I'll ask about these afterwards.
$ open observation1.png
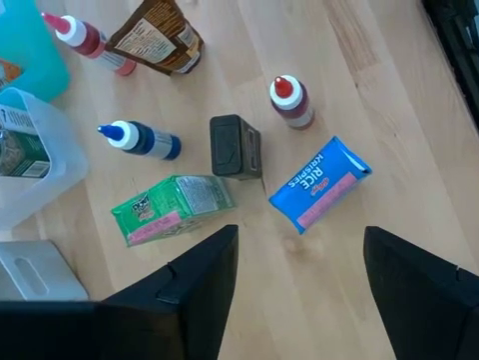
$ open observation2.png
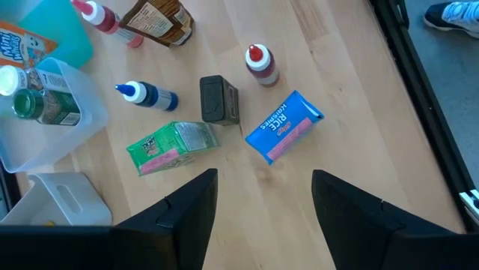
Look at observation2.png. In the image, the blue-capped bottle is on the left.
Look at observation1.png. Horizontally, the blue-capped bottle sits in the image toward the left.
